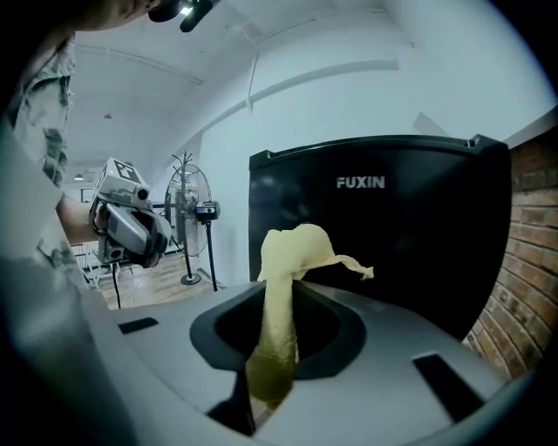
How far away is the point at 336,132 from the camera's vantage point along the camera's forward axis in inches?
26.54

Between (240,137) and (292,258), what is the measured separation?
4.495 feet

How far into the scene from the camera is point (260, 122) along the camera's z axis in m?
0.982

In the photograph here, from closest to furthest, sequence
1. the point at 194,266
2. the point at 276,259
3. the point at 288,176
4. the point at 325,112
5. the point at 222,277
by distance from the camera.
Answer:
the point at 276,259 < the point at 288,176 < the point at 325,112 < the point at 222,277 < the point at 194,266

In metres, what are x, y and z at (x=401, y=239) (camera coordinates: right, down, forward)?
(0.127, 0.022, 0.110)

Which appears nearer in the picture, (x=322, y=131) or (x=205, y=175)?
(x=322, y=131)

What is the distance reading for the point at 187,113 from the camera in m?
1.843

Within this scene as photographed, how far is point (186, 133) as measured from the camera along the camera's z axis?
1.828m

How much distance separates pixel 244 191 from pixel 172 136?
3.179 meters

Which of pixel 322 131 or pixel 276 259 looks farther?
pixel 322 131

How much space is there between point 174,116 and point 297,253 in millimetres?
4544

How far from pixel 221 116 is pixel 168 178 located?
8.812 feet

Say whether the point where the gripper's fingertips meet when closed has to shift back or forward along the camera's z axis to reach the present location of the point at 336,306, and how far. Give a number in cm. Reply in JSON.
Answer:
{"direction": "back", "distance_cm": 4.7}

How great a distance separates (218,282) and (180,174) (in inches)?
59.38

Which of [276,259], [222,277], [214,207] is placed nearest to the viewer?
[276,259]

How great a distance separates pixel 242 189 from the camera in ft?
3.732

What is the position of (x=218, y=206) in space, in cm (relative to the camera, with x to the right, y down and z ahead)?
(-55.1, -10.6, 108.9)

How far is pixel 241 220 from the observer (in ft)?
3.880

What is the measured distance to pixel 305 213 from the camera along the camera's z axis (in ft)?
0.589

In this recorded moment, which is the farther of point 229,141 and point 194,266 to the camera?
point 194,266

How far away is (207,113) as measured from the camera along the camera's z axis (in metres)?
1.415

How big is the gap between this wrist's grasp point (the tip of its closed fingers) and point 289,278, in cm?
1.7

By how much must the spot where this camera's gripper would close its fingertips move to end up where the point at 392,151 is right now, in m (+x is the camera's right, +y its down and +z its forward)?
(0.128, -0.126, 0.001)

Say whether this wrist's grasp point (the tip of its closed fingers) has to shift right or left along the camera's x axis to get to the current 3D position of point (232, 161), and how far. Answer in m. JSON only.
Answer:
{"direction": "left", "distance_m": 0.476}

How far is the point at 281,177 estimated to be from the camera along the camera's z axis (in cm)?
20.5

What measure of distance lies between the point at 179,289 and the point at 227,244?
1049 millimetres

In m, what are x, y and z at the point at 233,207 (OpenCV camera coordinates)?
(-0.465, -0.109, 1.231)
